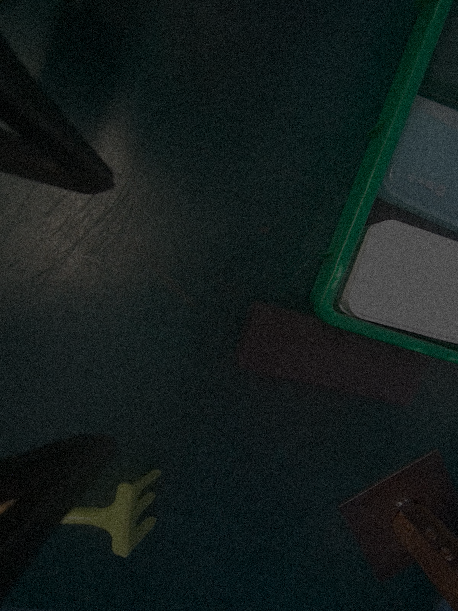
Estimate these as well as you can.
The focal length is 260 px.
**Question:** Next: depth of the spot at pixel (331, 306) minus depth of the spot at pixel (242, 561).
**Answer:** -3.8 inches

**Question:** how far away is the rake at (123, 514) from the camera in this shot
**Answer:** 9.9 inches

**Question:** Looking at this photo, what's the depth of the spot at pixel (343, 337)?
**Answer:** 10.3 inches

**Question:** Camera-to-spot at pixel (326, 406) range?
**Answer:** 11.8 inches

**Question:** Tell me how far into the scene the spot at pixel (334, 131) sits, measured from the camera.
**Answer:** 10.2 inches

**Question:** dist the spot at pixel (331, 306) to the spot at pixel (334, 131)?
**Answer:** 7.3 inches

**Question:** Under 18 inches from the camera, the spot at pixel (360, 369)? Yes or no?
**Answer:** yes

